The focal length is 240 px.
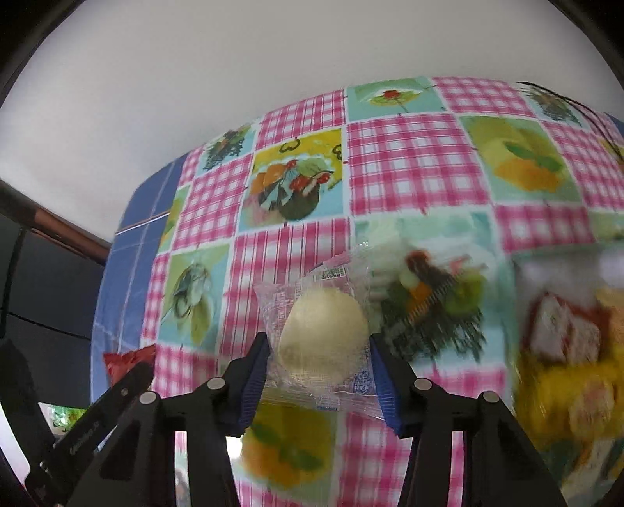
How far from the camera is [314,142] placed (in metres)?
0.24

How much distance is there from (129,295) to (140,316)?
0.229ft

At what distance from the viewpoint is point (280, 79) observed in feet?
0.83

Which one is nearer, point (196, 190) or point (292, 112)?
point (292, 112)

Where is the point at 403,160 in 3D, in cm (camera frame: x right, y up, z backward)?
(8.0, 10.5, -19.3)

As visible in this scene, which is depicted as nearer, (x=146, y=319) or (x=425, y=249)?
(x=425, y=249)

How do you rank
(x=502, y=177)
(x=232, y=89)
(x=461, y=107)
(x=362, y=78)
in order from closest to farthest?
(x=502, y=177) < (x=461, y=107) < (x=362, y=78) < (x=232, y=89)

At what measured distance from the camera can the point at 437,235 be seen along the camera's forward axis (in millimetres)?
166

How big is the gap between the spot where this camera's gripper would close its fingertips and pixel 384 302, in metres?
0.06

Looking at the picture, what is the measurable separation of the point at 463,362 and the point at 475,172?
0.16 meters

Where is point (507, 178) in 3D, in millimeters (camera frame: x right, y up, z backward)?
(169, 84, -149)

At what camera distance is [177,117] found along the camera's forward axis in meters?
0.31

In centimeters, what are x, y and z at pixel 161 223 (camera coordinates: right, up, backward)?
(-25.9, 8.5, -33.6)

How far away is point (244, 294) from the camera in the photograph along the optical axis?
218 mm

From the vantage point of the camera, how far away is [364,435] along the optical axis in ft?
0.46

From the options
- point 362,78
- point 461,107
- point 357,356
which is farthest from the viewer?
point 362,78

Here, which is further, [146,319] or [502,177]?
[146,319]

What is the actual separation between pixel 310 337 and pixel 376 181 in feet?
0.50

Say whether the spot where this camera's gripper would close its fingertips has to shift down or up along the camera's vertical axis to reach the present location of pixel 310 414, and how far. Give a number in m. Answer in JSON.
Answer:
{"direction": "down", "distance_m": 0.070}

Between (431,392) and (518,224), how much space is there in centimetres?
16.3

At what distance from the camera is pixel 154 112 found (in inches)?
11.71

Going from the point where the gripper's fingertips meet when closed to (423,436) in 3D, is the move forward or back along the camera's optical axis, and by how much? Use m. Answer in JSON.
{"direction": "back", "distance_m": 0.079}

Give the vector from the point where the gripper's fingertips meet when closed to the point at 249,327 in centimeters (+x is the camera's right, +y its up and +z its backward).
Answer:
(-6.0, -1.1, -7.5)

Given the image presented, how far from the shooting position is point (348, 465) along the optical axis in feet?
0.44

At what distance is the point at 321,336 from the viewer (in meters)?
0.12

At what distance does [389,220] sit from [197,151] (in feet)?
1.20

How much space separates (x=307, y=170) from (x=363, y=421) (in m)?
0.23
